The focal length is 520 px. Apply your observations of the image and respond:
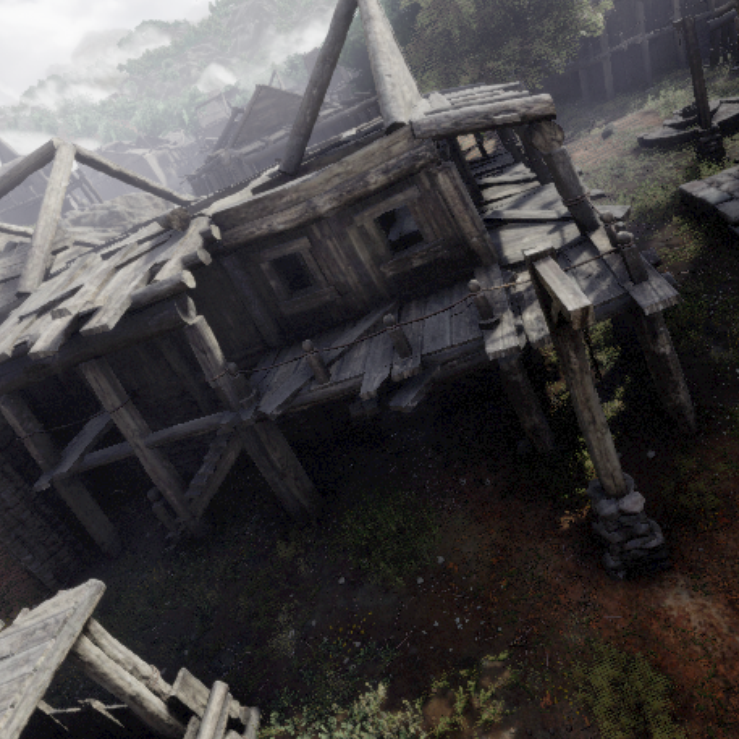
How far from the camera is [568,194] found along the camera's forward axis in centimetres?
905

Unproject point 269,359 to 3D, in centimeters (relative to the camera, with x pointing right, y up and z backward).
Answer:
(-209, 27, -1096)

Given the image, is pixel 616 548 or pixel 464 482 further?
pixel 464 482

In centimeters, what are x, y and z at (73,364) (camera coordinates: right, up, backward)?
(-540, 15, -968)

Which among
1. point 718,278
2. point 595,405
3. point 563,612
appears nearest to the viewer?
point 595,405

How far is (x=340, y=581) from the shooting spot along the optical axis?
9136mm

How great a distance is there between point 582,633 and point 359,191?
25.4 ft

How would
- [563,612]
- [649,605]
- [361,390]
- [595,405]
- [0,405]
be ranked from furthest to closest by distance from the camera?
[0,405]
[361,390]
[563,612]
[649,605]
[595,405]

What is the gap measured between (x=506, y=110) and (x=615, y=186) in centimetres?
1209

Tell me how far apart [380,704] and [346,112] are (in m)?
36.8

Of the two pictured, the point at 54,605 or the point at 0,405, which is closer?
the point at 54,605

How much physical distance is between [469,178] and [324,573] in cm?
1018

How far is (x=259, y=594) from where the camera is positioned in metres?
9.66

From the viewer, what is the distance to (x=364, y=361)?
9103mm

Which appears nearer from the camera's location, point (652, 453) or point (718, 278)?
point (652, 453)

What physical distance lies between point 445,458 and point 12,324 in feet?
29.5

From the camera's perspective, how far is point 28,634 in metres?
5.97

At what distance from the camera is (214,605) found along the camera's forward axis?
387 inches

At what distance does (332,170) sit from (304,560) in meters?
7.22

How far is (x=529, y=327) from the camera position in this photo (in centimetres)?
800

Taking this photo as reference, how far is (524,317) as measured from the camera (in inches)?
327

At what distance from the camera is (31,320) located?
9.81 m

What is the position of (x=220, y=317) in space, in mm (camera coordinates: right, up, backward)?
(-3230, 1191, -11332)
